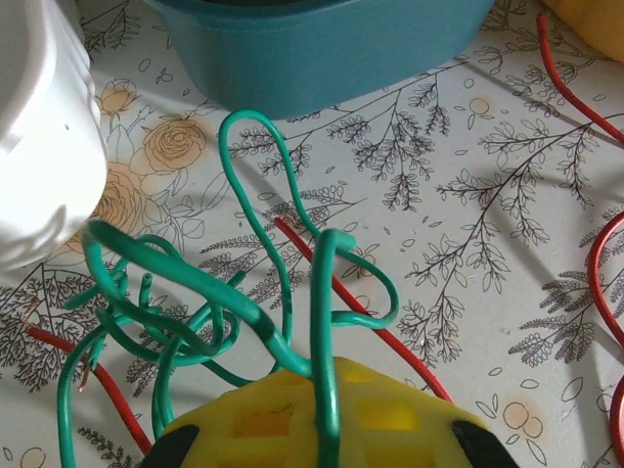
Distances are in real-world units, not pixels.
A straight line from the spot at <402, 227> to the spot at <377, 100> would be 6.4 centimeters long.
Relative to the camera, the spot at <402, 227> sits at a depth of 15.9 centimeters.
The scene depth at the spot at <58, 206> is 13.4 centimeters.
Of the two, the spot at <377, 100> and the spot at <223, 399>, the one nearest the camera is the spot at <223, 399>.
